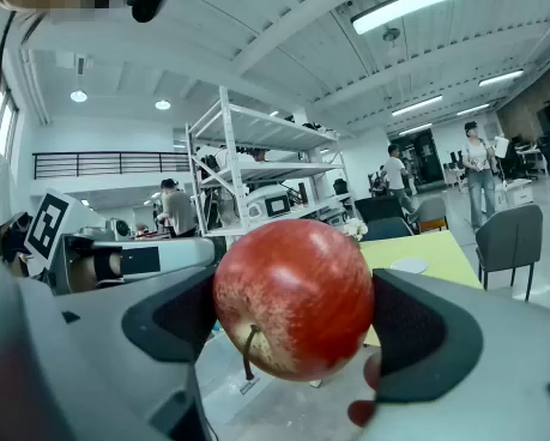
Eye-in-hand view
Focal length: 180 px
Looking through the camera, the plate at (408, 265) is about 0.7 m away.
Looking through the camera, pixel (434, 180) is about 4.4 m away.
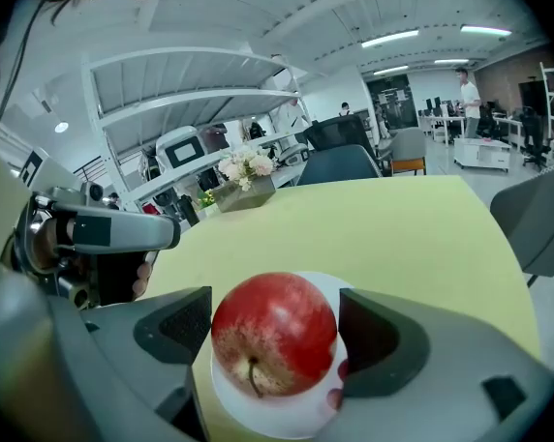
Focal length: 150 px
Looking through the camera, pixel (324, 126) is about 0.9 m away.
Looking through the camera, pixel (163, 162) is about 0.7 m away.
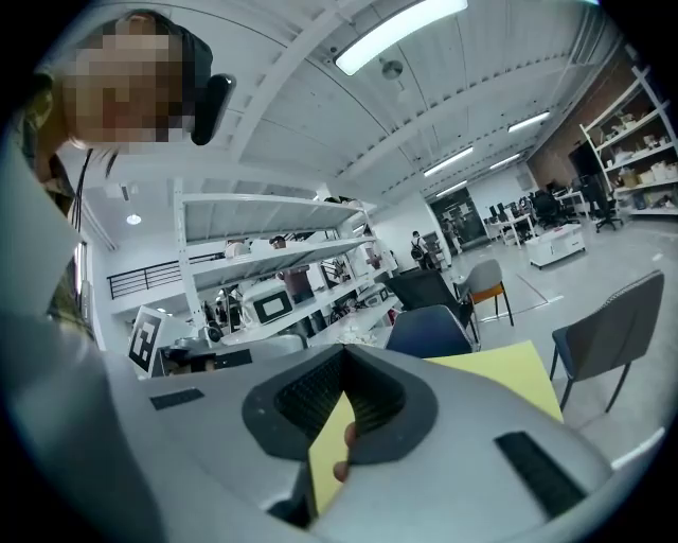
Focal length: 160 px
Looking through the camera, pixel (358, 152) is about 2.4 m away.
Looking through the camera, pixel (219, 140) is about 1.2 m away.
